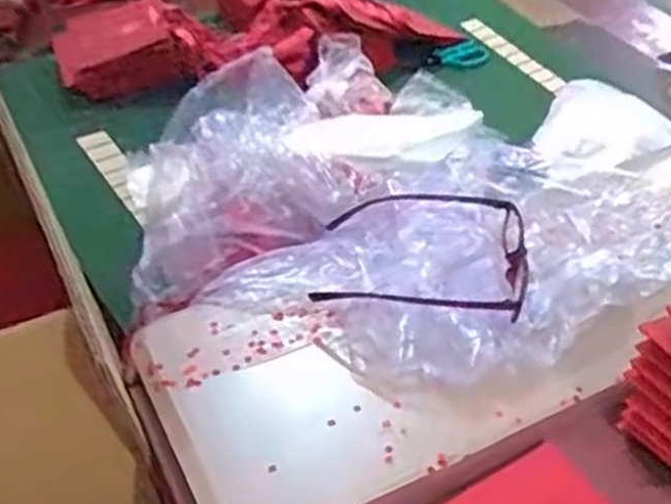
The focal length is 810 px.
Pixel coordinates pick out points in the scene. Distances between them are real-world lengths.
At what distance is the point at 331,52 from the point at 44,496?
755 mm

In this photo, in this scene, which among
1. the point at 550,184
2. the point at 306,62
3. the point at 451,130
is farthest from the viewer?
the point at 306,62

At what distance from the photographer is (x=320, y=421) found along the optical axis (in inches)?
22.23

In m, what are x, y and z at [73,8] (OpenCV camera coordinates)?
(-0.475, -0.450, 1.679)

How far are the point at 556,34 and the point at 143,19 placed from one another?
2.404ft

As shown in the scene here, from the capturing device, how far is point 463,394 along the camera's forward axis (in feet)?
1.699

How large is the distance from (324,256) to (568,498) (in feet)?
0.819

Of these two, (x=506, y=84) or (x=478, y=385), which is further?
(x=506, y=84)

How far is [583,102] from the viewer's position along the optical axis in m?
1.002

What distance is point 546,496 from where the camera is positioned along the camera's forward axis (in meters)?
0.446

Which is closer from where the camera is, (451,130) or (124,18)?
(451,130)

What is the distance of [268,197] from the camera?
729 millimetres

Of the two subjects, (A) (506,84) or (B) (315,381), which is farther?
(A) (506,84)

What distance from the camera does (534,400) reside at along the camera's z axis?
509 mm

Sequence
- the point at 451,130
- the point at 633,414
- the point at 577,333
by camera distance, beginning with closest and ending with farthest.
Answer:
the point at 633,414 < the point at 577,333 < the point at 451,130

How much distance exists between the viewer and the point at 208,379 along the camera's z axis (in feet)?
1.792

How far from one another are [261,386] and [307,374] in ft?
0.102

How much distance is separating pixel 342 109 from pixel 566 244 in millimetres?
532

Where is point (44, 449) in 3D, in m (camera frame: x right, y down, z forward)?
(-0.178, 0.125, 0.538)

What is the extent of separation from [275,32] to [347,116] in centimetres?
34.4

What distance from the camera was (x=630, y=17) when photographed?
81.16 inches

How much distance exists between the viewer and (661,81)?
142.7 cm

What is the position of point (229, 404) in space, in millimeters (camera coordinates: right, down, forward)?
(-69, 103, 556)
